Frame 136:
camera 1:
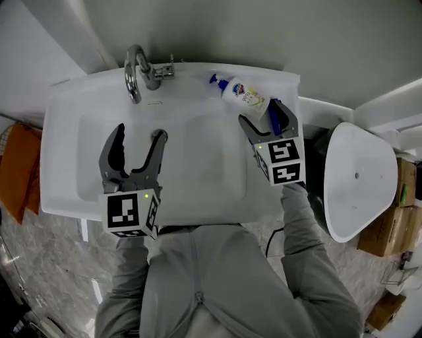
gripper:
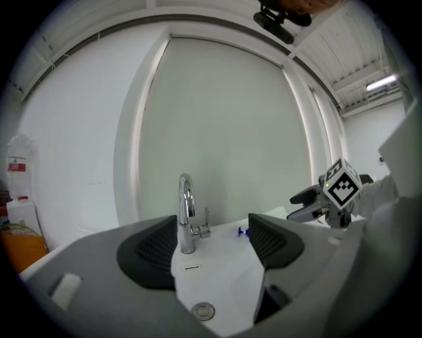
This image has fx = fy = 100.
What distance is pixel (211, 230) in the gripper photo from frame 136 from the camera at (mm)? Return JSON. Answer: {"value_mm": 338}
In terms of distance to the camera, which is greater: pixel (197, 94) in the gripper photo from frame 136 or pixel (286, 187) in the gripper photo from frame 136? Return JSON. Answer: {"value": "pixel (286, 187) in the gripper photo from frame 136"}
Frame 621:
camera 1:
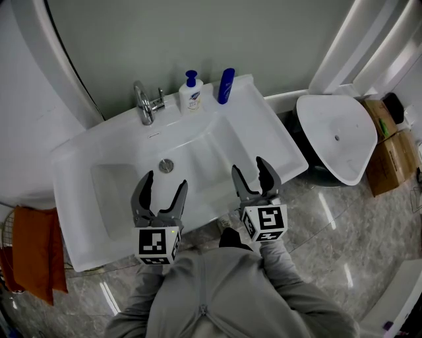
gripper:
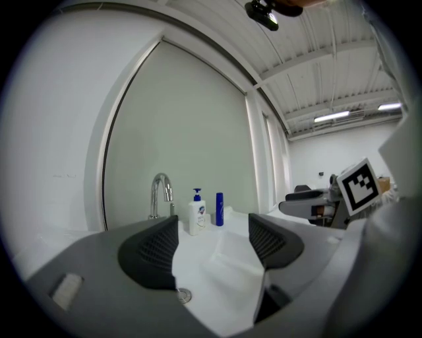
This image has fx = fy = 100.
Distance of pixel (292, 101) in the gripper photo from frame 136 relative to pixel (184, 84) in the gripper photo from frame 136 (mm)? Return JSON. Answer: {"value_mm": 1139}
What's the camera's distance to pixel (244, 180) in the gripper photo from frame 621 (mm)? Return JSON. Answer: {"value_mm": 1081}
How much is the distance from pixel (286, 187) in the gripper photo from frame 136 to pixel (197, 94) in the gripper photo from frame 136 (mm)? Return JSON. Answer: {"value_mm": 904}
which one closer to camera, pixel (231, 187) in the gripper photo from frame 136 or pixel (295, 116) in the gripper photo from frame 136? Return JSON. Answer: {"value": "pixel (231, 187) in the gripper photo from frame 136"}
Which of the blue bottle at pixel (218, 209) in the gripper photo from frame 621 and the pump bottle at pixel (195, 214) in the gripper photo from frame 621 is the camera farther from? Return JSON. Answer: {"value": "blue bottle"}
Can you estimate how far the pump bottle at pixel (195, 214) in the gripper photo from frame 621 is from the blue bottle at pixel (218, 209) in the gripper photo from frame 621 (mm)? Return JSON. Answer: {"value_mm": 156}
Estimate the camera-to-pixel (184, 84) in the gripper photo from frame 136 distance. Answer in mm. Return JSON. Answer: {"value_mm": 517}
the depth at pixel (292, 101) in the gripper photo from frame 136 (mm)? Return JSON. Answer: {"value_mm": 818}
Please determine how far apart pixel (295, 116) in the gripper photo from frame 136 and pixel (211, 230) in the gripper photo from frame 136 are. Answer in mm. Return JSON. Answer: {"value_mm": 1245}
